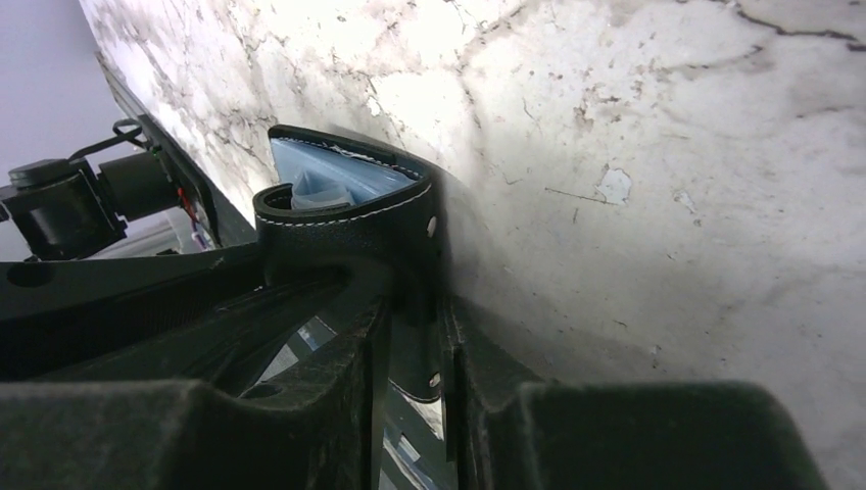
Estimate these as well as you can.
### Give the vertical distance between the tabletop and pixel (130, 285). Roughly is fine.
8 cm

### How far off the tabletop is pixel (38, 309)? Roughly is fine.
10 cm

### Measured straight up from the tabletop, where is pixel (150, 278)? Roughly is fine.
8 cm

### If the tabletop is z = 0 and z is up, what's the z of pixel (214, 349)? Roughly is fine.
7 cm

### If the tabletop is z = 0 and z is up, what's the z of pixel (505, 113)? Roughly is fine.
0 cm

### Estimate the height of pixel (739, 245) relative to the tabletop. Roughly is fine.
0 cm

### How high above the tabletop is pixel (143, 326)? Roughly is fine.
8 cm

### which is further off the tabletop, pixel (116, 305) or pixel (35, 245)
pixel (35, 245)

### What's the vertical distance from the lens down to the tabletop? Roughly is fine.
8 cm

